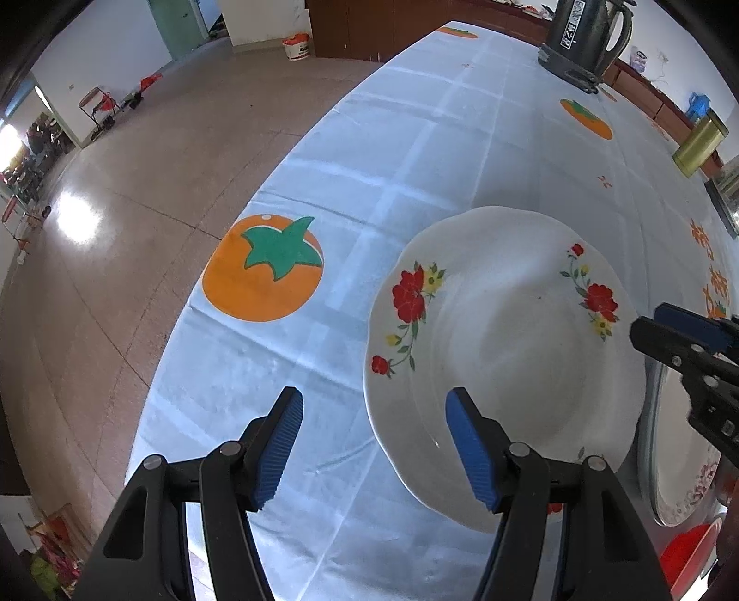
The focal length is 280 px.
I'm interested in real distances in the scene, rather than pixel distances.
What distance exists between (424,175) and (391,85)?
159 millimetres

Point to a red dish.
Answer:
(688, 555)

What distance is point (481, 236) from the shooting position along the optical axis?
146 mm

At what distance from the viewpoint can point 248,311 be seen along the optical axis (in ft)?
0.540

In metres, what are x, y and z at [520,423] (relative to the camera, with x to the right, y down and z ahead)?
(0.084, 0.060, 0.138)

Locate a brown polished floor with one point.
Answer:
(116,208)

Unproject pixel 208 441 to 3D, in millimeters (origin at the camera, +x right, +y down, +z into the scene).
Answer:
(-101, 75, 141)

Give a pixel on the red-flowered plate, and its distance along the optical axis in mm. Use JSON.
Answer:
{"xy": [499, 352], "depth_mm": 150}

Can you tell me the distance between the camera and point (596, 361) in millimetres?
138

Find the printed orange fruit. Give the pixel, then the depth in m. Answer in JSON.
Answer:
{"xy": [263, 271], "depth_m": 0.172}

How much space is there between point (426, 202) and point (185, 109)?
9.540ft

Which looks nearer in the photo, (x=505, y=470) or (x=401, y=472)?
(x=505, y=470)

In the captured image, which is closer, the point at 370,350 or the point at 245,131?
the point at 370,350

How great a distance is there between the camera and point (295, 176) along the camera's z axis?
19.6cm

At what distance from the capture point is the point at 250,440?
79 millimetres

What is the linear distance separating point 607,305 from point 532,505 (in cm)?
15.0

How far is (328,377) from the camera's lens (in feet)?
0.498

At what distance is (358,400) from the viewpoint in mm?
148

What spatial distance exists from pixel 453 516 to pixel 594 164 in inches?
13.46

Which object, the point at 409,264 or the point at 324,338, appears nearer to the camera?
the point at 409,264

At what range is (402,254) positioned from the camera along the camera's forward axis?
5.38 inches
